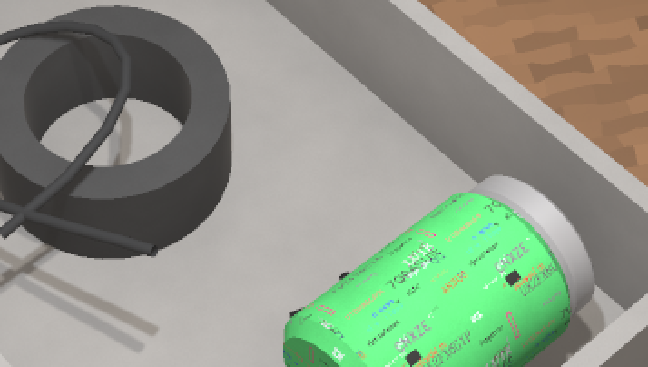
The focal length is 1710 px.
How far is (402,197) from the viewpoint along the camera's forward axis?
2.623 ft

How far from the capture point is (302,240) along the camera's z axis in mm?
784

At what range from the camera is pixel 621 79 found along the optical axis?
0.85 m

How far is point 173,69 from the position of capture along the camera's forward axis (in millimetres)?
791

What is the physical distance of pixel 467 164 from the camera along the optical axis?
803 mm

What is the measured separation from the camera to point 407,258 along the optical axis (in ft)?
2.28

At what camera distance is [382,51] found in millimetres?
805

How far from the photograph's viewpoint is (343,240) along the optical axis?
2.573ft
